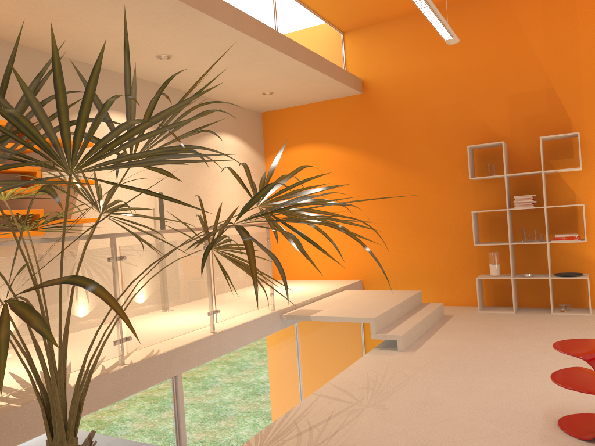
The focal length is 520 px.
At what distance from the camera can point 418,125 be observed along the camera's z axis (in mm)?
6822

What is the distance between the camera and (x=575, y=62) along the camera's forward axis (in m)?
5.93

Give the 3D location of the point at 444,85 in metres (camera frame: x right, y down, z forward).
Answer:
(1.90, -1.77, 6.64)

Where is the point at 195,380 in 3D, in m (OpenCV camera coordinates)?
(-0.82, 1.26, 4.12)

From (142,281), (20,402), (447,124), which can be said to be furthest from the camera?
(447,124)

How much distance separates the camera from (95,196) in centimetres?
511

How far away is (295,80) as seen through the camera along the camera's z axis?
20.5 feet

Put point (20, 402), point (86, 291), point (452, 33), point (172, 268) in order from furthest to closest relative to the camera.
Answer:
point (452, 33) → point (172, 268) → point (86, 291) → point (20, 402)

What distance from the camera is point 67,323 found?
2316mm

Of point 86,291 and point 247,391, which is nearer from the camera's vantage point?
point 86,291

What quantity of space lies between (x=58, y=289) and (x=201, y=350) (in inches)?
55.0

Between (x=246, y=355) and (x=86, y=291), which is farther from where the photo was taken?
(x=246, y=355)

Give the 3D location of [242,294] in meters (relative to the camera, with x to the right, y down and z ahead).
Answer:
(-0.51, 0.66, 4.74)

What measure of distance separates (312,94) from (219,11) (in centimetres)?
289

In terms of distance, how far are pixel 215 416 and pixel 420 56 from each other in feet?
16.7

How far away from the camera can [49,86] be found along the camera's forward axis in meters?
4.72

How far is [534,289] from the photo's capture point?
20.4 feet

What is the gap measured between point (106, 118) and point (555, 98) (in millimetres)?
5623

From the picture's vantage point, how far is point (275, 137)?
7865mm

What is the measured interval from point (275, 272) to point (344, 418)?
4.81 metres

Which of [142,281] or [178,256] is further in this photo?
[178,256]

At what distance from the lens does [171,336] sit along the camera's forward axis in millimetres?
3896

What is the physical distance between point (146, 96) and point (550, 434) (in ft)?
16.5
